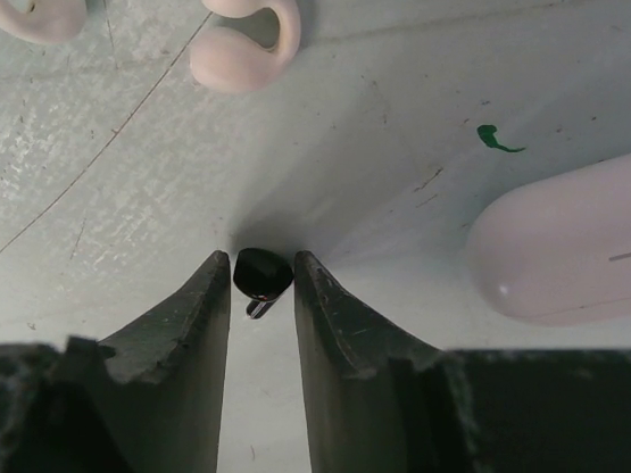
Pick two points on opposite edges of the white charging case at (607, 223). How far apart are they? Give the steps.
Real size ≈ 3.5 cm
Edges: (597, 163), (624, 313)
Size in the image = √((624 - 597)² + (313 - 163)²) = 152 px
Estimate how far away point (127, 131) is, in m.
0.132
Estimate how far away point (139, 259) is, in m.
0.163
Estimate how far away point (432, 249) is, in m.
0.139
